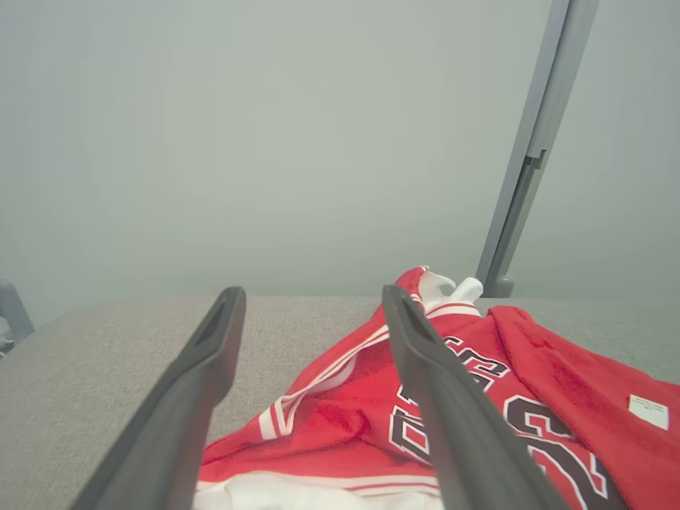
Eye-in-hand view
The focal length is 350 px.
[request] I need to know which of pixel (131,211) and the garment @ (574,411) is farther from the camera.
[reply] It would be pixel (131,211).
[request] If I drew a straight line from pixel (71,187) to the garment @ (574,411), how long would it be?
[reply] Just about 73.2 cm.
[request] Between pixel (131,211) and pixel (554,270), what's the distance?
[reply] Approximately 83.6 cm.
[request] I want the one farther from the camera, pixel (336,445) or pixel (603,90).
[reply] Looks like pixel (603,90).
